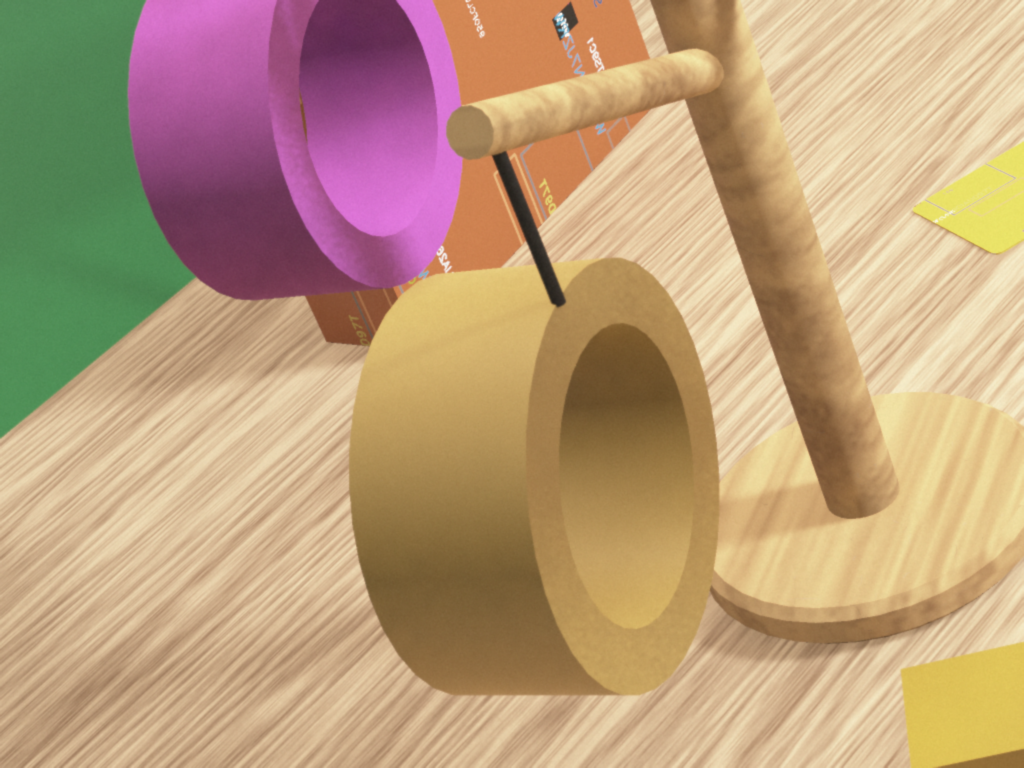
Measure pixel (317,151) to pixel (648,595), straight line. Report lengths in millimetres. Just the number.
Answer:
214
How far does the camera sit from pixel (437,585) (millimetres)? Just the number.
Answer:
575
What's the depth to pixel (1002,763) (millimetres)? Just the number.
Answer:
596
Can you tell if pixel (648,595) is more than 270 millimeters away from the camera?
Answer:
yes
